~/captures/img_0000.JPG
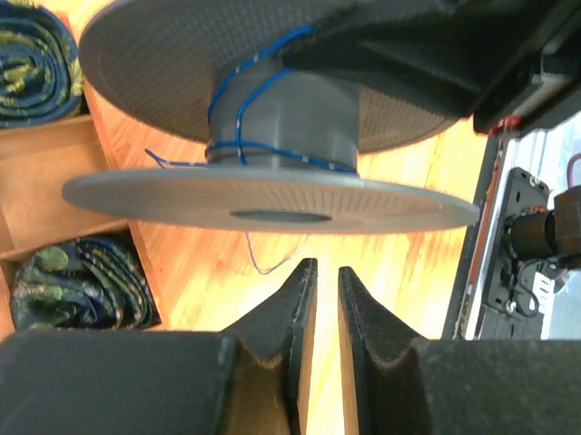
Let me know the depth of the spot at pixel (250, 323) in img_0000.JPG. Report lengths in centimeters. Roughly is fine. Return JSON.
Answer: {"result_cm": 9}
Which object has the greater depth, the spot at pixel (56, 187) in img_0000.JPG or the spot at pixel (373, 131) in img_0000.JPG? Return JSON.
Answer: {"result": "spot at pixel (56, 187) in img_0000.JPG"}
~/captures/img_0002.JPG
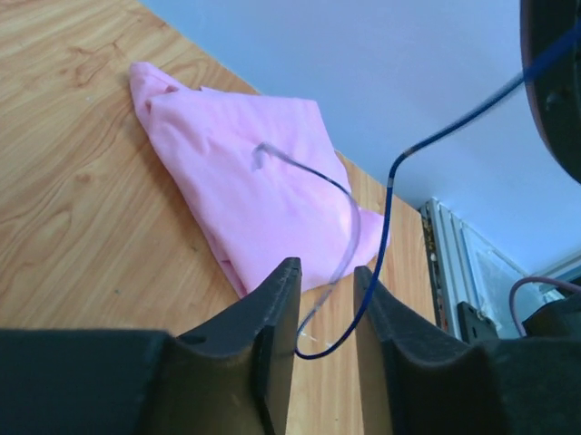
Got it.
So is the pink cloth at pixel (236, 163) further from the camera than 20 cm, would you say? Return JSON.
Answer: {"result": true}
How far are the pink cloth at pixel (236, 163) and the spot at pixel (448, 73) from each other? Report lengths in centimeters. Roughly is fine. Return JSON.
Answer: {"result_cm": 35}
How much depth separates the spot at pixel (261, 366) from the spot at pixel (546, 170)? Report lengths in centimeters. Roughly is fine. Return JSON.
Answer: {"result_cm": 51}
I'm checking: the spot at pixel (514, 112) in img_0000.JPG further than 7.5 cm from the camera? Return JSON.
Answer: {"result": true}
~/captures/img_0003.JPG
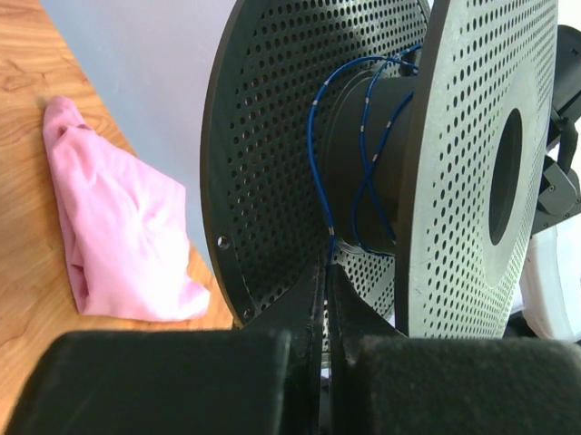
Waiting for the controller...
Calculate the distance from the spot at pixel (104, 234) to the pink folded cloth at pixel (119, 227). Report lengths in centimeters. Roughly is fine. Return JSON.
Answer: {"result_cm": 3}
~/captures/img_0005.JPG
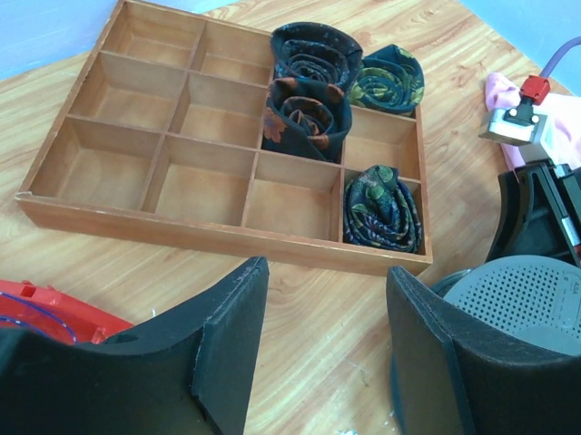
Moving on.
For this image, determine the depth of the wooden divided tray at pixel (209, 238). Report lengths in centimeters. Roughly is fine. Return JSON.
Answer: {"result_cm": 35}
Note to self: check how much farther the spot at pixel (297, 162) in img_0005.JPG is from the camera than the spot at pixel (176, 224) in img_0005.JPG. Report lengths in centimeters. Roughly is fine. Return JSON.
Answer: {"result_cm": 5}
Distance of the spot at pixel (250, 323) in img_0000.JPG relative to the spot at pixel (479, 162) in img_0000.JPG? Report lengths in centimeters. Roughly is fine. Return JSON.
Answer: {"result_cm": 50}
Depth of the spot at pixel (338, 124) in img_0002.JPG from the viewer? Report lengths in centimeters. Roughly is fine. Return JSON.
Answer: {"result_cm": 60}
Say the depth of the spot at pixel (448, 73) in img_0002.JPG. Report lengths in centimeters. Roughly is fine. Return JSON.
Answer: {"result_cm": 52}
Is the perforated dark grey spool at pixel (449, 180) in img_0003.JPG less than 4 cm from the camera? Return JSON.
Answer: {"result": false}
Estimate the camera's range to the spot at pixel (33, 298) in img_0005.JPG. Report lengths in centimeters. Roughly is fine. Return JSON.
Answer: {"result_cm": 25}
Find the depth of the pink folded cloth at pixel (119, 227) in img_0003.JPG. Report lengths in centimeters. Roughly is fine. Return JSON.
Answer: {"result_cm": 42}
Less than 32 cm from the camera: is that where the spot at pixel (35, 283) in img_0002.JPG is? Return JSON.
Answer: {"result": true}
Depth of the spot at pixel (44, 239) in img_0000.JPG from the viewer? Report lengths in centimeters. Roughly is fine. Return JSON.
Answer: {"result_cm": 33}
